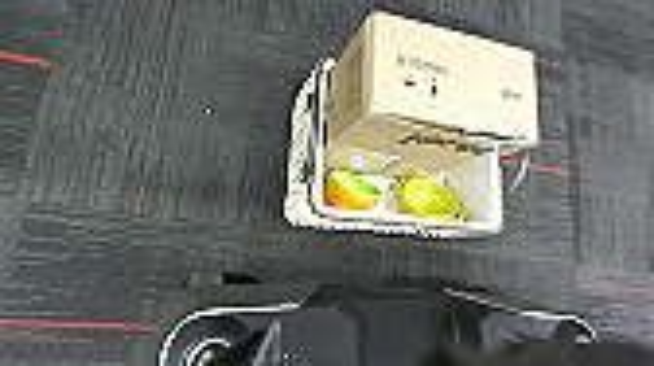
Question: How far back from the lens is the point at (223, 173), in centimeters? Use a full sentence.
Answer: Measured from the camera, the point at (223, 173) is 68.9 centimeters away.

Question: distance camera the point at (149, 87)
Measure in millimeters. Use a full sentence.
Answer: The estimated depth of the point at (149, 87) from the camera is 673 millimeters.

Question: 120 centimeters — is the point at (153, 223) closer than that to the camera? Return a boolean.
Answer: True

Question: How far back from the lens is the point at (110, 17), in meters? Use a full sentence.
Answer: The camera is separated from the point at (110, 17) by 0.672 meters.

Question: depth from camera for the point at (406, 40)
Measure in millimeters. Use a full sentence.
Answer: The point at (406, 40) sits 459 millimeters from the camera.

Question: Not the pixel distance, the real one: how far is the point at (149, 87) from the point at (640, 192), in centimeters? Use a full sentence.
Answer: Between the point at (149, 87) and the point at (640, 192), the distance is 136.6 centimeters.

